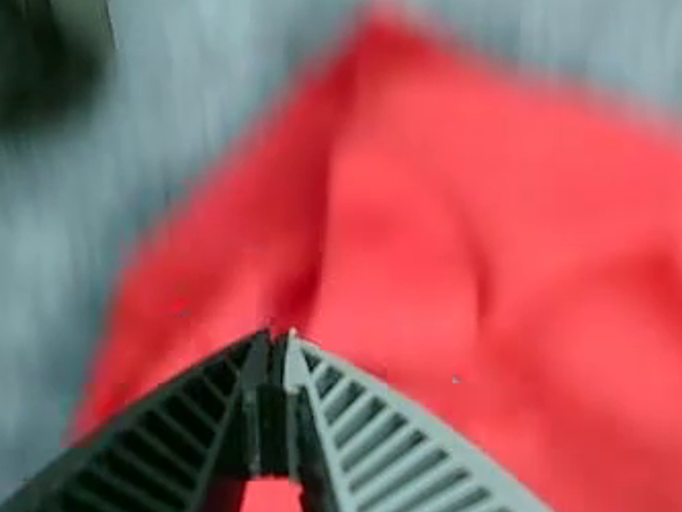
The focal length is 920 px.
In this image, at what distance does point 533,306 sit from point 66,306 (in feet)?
0.336

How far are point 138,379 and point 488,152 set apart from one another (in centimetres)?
9.0

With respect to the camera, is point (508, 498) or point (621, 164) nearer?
point (508, 498)

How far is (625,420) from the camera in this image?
19.6 centimetres

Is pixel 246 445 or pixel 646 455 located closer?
pixel 246 445

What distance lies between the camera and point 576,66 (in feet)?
0.683

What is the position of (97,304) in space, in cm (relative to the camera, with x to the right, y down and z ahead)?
(-5.4, 1.1, 20.5)

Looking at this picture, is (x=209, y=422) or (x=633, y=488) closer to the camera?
(x=209, y=422)

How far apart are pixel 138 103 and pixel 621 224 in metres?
0.111

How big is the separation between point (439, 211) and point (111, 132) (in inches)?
3.01

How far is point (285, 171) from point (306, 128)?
0.011 m

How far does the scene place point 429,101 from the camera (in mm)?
204

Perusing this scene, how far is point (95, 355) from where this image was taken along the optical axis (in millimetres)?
204

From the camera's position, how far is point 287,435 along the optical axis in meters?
0.117

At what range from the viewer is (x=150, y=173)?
208mm

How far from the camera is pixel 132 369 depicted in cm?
19.7

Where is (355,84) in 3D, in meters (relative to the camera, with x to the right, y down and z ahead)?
(0.003, -0.038, 0.205)

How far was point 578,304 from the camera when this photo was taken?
200 millimetres

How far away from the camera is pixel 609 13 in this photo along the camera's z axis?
0.209 meters

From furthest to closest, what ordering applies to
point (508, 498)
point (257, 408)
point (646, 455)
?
point (646, 455)
point (257, 408)
point (508, 498)

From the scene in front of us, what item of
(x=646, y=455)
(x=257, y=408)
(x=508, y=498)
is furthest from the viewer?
(x=646, y=455)

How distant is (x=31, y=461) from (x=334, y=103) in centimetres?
10.3

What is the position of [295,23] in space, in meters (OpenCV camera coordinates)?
(-0.010, -0.053, 0.211)
